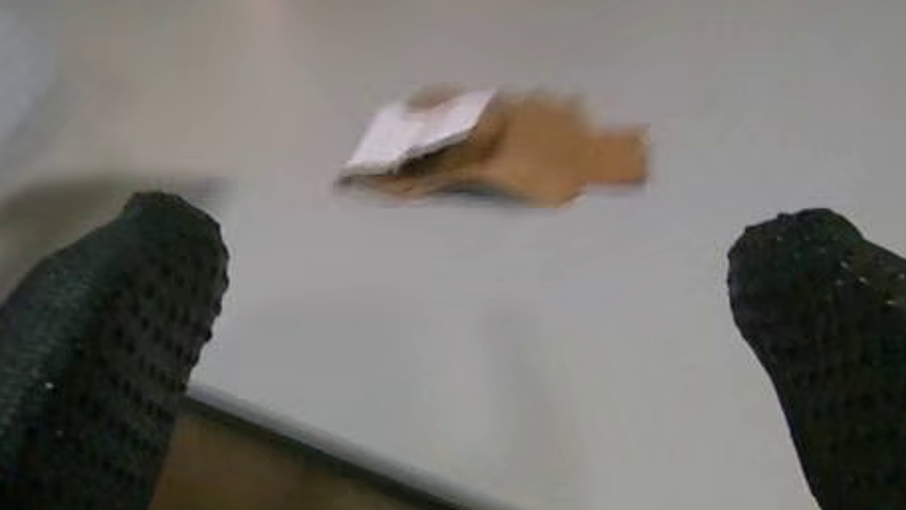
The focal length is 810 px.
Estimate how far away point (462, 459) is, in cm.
20.8
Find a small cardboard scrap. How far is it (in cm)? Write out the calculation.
Location: (532, 147)
Edge pixels: (366, 136), (645, 156)
Span in the image = sqrt((645 - 366)^2 + (156 - 136)^2) = 280 px
Real span: about 12.9 cm
Distance from the camera = focal length * real span / span in the image = 810 * 12.9 / 280 = 37.3 cm
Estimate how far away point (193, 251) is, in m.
0.090
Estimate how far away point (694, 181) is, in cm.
32.4
